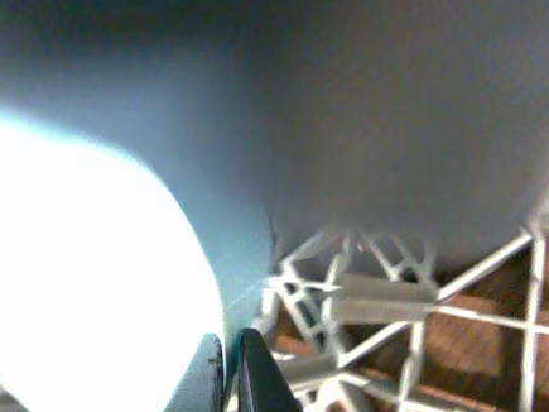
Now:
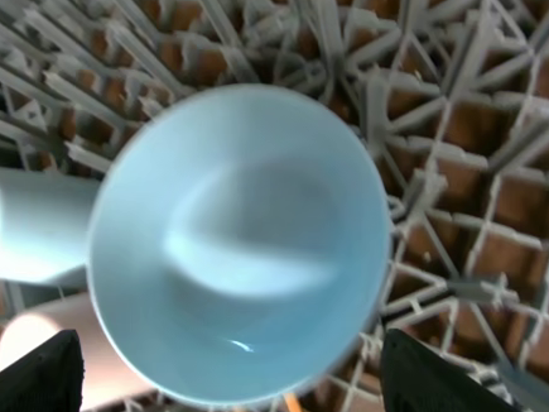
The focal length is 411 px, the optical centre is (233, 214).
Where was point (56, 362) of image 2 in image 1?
on the gripper
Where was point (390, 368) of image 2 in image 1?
on the gripper
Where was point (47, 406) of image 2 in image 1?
on the gripper
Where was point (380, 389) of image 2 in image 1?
on the gripper
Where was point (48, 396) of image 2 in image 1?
on the gripper
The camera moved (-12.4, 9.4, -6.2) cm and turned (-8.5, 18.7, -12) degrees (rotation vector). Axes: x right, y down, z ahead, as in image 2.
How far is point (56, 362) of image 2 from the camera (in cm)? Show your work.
Same point in image 1: it moves with the camera, so can't triangulate
Estimated depth ~ 7.9 cm
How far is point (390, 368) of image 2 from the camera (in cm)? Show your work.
Same point in image 1: it moves with the camera, so can't triangulate
Estimated depth ~ 8.1 cm
